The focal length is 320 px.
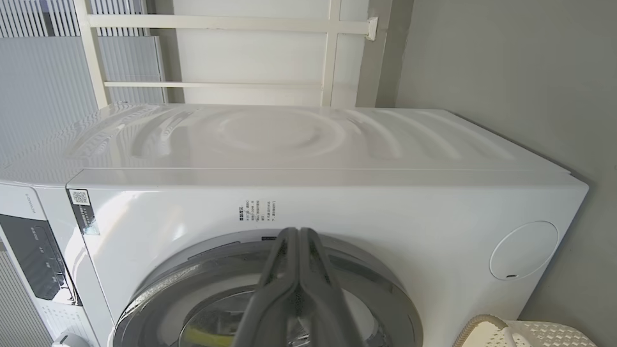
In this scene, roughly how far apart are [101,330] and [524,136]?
76.6cm

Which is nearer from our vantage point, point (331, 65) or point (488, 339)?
point (488, 339)

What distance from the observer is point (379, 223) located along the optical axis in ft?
1.324

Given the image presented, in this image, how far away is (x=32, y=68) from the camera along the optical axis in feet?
3.265

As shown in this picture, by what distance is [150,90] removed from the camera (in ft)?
3.556

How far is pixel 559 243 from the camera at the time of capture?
47.2 centimetres

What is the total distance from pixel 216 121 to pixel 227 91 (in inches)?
23.47

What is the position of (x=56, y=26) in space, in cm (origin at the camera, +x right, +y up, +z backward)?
(-82.9, 48.7, -96.2)

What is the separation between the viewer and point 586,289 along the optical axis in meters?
0.434

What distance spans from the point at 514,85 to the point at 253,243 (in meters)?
0.540

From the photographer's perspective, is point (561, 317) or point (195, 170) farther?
point (561, 317)

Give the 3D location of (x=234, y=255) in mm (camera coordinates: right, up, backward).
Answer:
(-88, -100, -367)

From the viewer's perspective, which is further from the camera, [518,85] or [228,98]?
[228,98]

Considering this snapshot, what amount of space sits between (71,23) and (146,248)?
3.285 feet

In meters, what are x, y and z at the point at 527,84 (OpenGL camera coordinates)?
(0.374, 0.152, -0.547)

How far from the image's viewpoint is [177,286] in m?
0.375

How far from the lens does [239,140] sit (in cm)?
49.4

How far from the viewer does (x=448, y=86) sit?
0.777m

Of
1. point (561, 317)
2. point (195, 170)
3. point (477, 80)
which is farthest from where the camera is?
point (477, 80)

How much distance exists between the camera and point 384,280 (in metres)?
0.387

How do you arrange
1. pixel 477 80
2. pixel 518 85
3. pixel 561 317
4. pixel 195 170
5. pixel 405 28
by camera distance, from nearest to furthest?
pixel 195 170
pixel 561 317
pixel 518 85
pixel 477 80
pixel 405 28

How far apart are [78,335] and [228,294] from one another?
0.914 ft

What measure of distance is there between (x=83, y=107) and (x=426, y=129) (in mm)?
1139
